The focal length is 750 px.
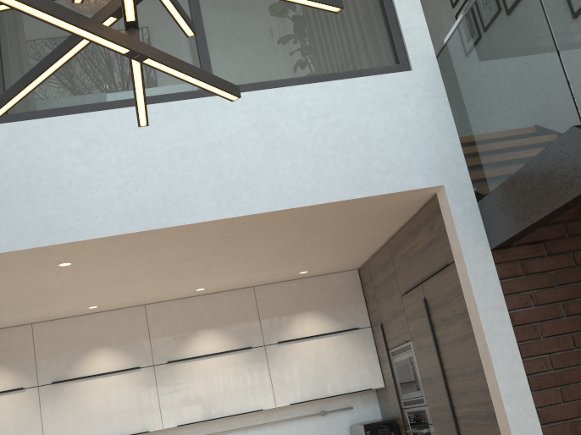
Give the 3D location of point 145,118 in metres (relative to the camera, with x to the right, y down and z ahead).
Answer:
(-0.32, -0.22, 1.66)

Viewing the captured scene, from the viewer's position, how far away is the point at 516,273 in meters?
4.05

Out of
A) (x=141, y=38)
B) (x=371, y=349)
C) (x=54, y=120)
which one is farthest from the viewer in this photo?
(x=371, y=349)

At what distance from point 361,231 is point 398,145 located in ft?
2.73

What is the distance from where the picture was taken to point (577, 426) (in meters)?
3.86

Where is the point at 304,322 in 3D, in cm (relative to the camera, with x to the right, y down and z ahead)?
(11, 82, 592)

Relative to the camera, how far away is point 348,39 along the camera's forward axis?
172 inches

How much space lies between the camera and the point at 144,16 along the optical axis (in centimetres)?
423

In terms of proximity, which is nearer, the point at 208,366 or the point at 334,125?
the point at 334,125

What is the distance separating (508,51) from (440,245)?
3.90 feet

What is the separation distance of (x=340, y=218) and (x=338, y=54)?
949 mm

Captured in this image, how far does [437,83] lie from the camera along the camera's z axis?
170 inches

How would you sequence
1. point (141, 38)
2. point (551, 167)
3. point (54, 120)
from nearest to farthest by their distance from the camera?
1. point (551, 167)
2. point (54, 120)
3. point (141, 38)

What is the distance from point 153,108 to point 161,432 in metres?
2.91

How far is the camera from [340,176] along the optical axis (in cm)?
406

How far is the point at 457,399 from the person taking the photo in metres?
4.43

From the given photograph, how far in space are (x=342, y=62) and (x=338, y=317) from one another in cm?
236

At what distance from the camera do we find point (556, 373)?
12.9ft

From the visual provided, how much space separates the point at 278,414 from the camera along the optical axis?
236 inches

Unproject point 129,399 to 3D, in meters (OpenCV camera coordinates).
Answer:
(-1.20, 1.35, 5.57)

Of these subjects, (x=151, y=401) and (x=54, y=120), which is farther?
(x=151, y=401)

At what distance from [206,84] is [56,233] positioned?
2556 mm

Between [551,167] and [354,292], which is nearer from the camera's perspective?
[551,167]
